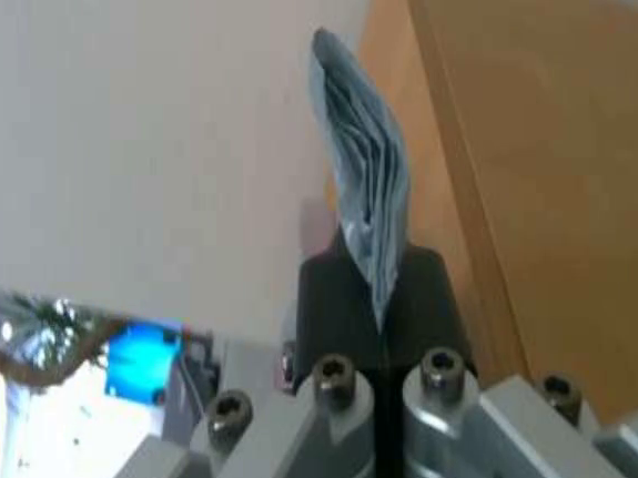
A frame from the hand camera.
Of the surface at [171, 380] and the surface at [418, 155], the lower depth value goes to the surface at [418, 155].
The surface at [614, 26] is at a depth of 394 mm.
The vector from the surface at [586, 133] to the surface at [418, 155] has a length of 92 mm.
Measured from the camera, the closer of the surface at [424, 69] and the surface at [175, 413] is the surface at [424, 69].
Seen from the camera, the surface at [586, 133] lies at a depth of 280 mm.
